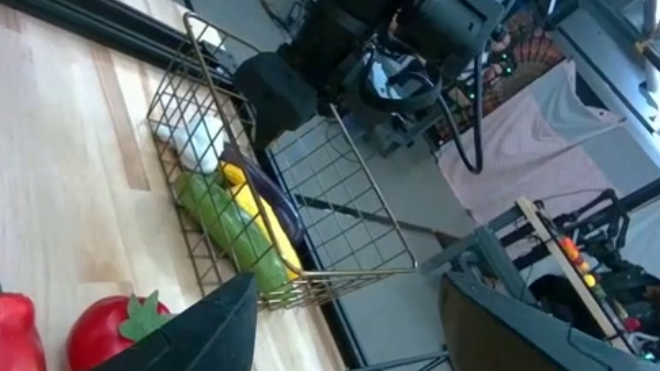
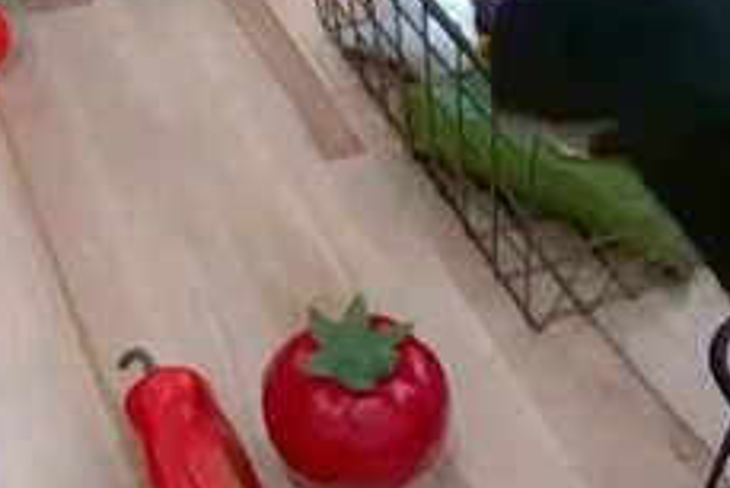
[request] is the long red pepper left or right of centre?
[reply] Left.
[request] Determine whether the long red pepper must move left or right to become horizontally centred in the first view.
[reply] Right.
